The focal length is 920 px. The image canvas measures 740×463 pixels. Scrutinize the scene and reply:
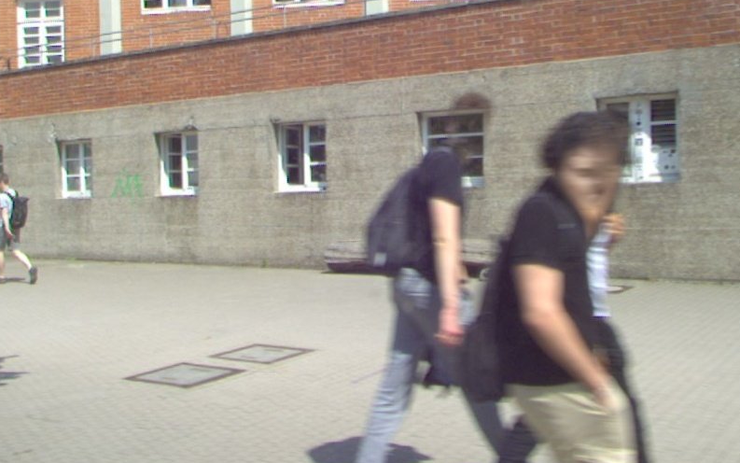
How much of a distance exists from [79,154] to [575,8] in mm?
12501

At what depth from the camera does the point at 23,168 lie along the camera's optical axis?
20.1 metres

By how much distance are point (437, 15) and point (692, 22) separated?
396 cm

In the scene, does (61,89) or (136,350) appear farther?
(61,89)

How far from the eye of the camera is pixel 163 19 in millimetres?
21806

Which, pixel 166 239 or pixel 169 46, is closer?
pixel 166 239

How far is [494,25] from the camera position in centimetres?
1409

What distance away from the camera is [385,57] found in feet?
49.7

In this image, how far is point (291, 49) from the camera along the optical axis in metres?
16.2

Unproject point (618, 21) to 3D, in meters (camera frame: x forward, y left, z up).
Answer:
(13.05, -3.51, 2.86)

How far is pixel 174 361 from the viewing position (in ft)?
26.0

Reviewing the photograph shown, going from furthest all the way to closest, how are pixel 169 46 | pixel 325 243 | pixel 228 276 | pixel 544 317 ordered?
pixel 169 46 → pixel 325 243 → pixel 228 276 → pixel 544 317

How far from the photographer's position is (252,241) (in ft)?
54.8

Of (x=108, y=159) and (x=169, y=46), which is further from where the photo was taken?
(x=169, y=46)

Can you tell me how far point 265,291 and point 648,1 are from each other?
6.64 metres

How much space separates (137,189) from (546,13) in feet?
29.4

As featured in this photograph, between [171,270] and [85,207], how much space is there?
4020 millimetres

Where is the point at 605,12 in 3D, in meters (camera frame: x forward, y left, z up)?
(13.16, -3.35, 3.02)

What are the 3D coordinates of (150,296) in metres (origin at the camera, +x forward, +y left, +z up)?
(12.58, 3.04, -0.86)

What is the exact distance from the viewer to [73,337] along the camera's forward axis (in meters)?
9.28

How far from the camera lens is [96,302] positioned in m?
12.0

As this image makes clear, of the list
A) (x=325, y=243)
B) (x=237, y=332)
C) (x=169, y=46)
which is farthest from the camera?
(x=169, y=46)

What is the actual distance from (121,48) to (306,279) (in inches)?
407
